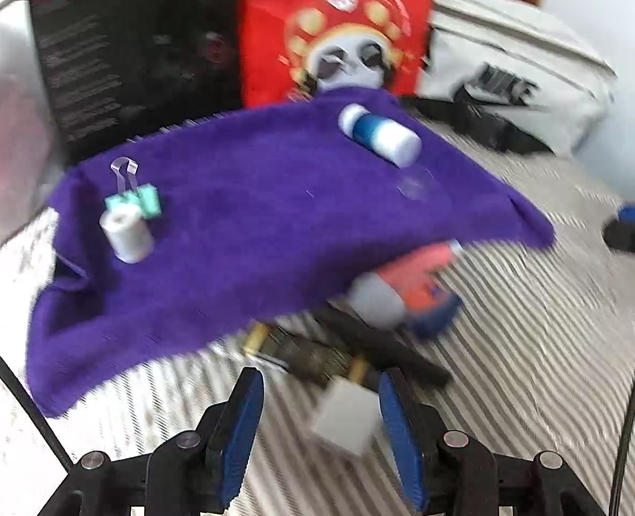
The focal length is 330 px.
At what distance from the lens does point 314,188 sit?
0.869 feet

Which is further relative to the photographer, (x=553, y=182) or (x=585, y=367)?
(x=553, y=182)

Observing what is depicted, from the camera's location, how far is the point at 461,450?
0.065 m

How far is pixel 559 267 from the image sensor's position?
0.223 meters

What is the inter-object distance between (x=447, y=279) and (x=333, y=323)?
0.297 feet

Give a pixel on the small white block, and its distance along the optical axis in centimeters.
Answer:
[341, 422], 12.4 centimeters

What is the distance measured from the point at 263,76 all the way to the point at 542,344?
1.149 ft

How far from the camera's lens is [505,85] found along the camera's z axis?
0.344m

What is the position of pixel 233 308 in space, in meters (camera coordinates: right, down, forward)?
(-0.044, 0.026, 0.166)

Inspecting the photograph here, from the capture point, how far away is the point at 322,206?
249 mm

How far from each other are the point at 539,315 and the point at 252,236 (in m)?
0.209

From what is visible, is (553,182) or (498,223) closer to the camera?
(498,223)

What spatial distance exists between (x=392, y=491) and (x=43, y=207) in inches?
15.81

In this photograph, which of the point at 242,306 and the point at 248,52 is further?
the point at 248,52

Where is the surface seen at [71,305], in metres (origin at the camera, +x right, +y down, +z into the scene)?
(-0.146, 0.024, 0.155)

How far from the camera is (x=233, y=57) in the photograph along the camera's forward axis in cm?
29.5

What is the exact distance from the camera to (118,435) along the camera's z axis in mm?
132

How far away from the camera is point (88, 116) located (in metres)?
0.256
